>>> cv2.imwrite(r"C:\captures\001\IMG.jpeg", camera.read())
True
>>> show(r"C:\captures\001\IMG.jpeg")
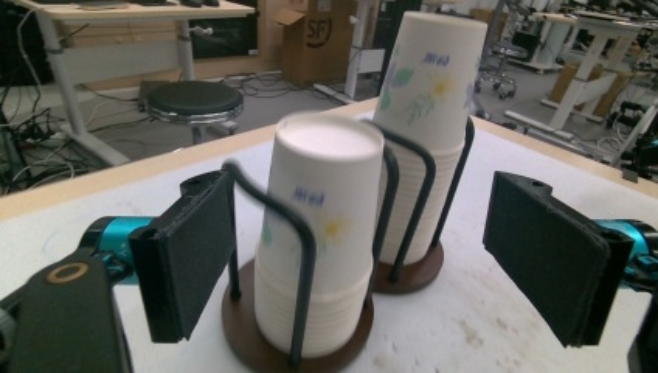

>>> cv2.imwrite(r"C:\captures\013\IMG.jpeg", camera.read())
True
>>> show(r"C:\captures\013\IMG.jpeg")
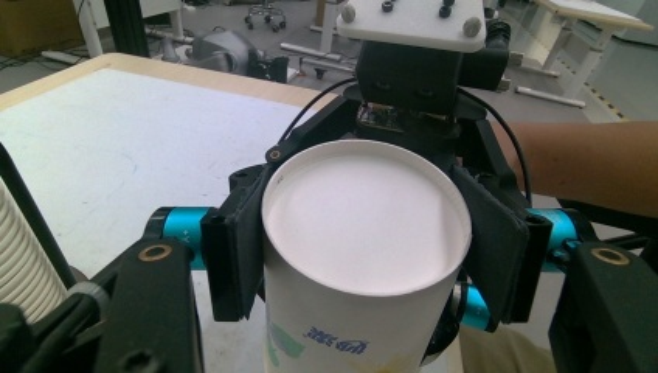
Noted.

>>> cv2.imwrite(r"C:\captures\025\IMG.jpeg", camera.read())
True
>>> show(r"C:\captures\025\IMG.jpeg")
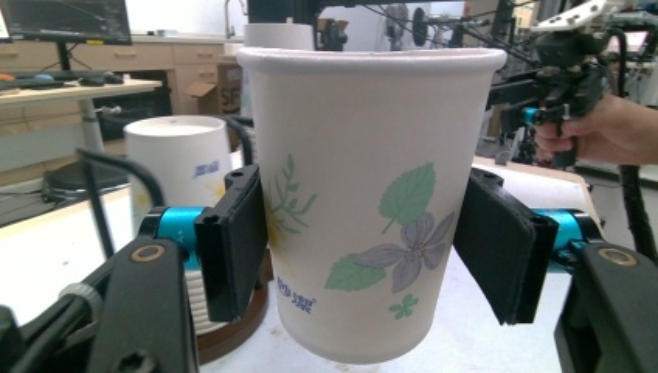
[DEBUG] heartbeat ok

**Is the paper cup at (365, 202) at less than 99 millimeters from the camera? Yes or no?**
yes

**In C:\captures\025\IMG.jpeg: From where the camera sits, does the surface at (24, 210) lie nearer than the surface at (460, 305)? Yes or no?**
no

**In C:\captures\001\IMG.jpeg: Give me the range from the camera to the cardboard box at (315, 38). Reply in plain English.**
Looks like 2489 millimeters.

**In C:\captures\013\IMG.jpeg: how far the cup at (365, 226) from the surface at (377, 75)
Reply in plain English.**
Looks like 78 millimeters.

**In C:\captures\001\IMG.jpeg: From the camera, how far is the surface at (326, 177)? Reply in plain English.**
147 millimeters or so.

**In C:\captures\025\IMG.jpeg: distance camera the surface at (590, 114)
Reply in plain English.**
Maybe 324 millimeters.

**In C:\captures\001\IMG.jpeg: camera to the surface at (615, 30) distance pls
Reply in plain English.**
Roughly 1349 millimeters from the viewpoint.

